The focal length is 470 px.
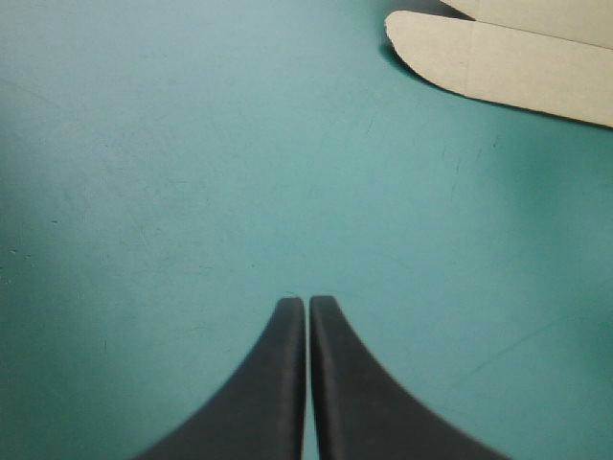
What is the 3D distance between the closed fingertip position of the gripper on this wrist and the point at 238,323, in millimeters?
180

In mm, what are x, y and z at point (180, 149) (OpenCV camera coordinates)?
(-95, -45, 370)

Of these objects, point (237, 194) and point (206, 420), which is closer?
point (206, 420)

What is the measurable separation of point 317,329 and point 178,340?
0.205 metres

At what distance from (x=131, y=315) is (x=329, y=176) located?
0.173 metres

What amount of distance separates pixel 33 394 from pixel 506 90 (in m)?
0.399

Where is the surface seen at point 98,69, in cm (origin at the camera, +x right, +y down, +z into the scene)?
(-17.8, -12.0, 41.7)

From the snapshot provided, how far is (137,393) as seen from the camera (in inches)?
10.29

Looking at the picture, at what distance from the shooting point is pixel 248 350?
28.1cm

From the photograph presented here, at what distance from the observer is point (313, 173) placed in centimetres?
36.8

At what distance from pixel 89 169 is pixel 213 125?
10.0cm

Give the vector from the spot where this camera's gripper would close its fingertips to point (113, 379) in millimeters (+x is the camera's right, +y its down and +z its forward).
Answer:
(-106, 64, 145)

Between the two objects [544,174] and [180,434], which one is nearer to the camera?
[180,434]

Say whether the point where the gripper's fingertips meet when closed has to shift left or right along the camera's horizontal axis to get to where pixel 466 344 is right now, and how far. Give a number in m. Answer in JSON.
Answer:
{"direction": "right", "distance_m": 0.100}

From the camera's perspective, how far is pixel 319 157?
379 mm

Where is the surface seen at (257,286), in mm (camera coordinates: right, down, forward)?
(-29, 52, 306)

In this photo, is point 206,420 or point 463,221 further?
point 463,221

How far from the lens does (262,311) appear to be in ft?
0.972

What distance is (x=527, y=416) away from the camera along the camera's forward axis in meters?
0.274

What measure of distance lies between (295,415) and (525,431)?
252mm

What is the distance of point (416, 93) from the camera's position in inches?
17.28

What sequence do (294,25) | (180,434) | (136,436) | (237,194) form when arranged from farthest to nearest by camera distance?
(294,25), (237,194), (136,436), (180,434)

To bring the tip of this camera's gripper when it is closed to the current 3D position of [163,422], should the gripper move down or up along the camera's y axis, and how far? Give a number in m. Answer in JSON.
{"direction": "down", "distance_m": 0.083}

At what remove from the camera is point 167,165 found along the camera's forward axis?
0.359 meters

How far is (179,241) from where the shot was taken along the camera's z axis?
1.051ft

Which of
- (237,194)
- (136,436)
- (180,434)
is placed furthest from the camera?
(237,194)
